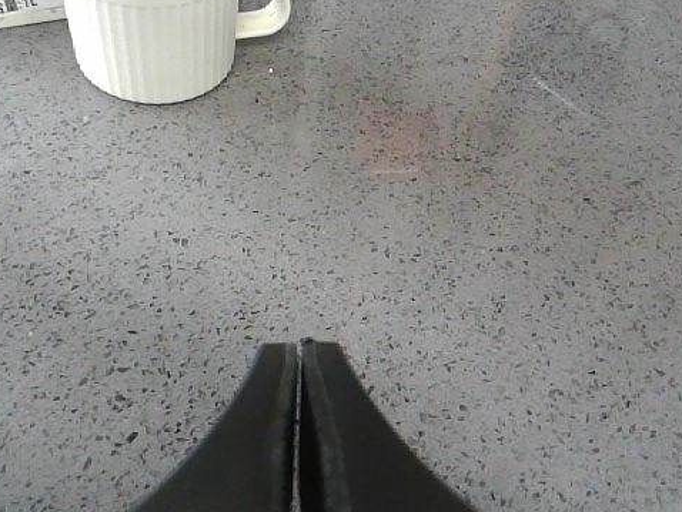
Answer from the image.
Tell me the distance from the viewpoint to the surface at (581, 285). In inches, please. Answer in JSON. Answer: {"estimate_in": 11.6}
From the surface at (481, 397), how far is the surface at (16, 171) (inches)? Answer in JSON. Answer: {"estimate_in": 8.1}
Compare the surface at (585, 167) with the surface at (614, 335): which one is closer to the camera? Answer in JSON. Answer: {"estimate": "surface at (614, 335)"}
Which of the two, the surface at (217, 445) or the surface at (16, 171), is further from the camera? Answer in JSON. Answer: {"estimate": "surface at (16, 171)"}
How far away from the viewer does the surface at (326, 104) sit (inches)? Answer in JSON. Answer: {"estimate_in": 13.4}
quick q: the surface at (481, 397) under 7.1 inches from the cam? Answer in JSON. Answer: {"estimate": false}
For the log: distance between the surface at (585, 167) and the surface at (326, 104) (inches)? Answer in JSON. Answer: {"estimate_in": 5.0}
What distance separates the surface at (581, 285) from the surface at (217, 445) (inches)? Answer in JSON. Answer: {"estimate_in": 9.5}
